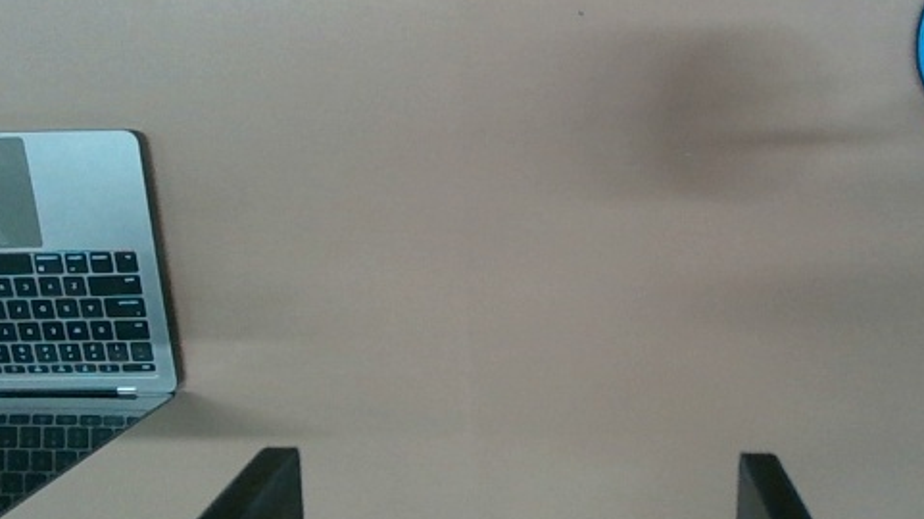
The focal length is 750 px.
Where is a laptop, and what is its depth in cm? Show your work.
Location: (64, 320)
Edge pixels: (68, 131), (68, 468)
Apparent span = 468 - 131 = 337 px
True span: about 23.7 cm
Depth = focal length * true span / apparent span = 750 * 23.7 / 337 = 52.7 cm
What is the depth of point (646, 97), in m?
0.543
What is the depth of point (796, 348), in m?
0.587
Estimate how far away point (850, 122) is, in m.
0.546
